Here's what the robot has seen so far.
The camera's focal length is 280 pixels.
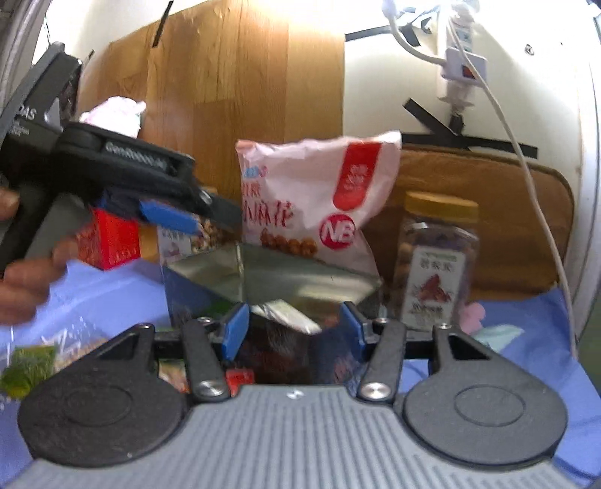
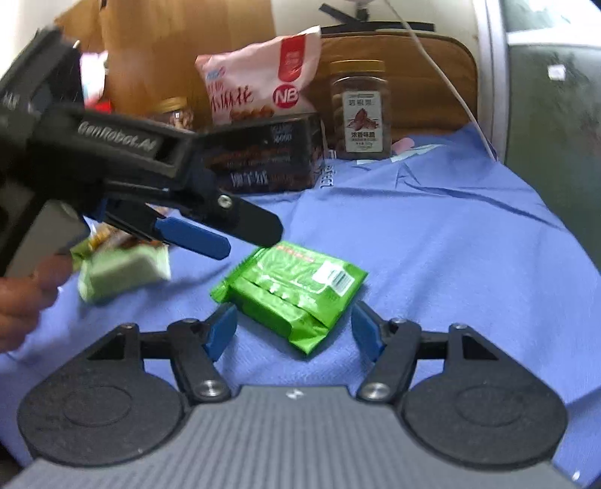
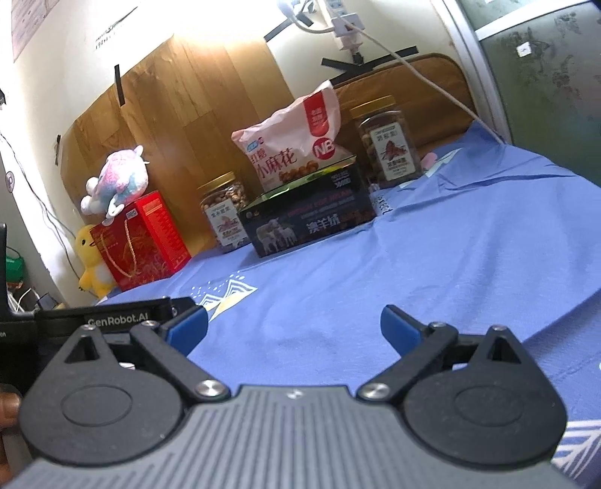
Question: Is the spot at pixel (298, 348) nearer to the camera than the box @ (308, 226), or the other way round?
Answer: The spot at pixel (298, 348)

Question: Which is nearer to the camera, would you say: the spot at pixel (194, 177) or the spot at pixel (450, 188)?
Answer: The spot at pixel (450, 188)

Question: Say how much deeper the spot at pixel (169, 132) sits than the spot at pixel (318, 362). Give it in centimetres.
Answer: 41.0 cm

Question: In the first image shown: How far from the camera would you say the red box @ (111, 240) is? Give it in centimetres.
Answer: 45.3 cm

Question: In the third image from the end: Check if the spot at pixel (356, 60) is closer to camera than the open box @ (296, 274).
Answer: No

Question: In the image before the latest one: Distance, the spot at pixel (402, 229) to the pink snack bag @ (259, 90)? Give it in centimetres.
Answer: 33.9 cm

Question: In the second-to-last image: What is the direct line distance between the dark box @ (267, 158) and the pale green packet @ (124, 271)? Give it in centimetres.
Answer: 20.6 cm

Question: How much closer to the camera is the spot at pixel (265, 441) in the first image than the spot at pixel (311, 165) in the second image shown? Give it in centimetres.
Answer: 28.2 cm

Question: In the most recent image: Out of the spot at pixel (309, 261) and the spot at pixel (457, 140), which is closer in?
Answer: The spot at pixel (309, 261)

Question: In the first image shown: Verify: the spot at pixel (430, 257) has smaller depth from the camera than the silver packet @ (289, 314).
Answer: No

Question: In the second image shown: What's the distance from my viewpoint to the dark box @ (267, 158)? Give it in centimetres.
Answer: 32.2 cm

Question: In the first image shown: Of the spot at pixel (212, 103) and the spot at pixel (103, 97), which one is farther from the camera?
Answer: The spot at pixel (103, 97)

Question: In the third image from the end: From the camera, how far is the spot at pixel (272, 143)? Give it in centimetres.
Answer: 41.5 cm

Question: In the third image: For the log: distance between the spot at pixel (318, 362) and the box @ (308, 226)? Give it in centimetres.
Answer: 25.4 cm

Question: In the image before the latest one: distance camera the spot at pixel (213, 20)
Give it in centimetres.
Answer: 40.3 cm

